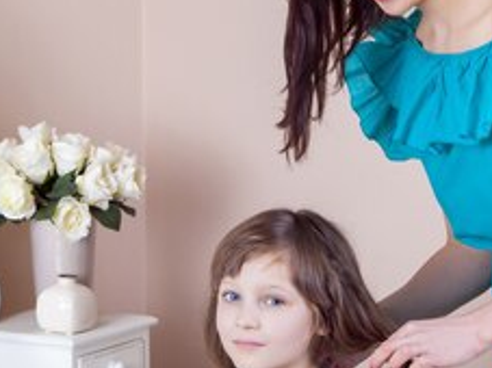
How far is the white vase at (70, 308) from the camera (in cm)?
233.8
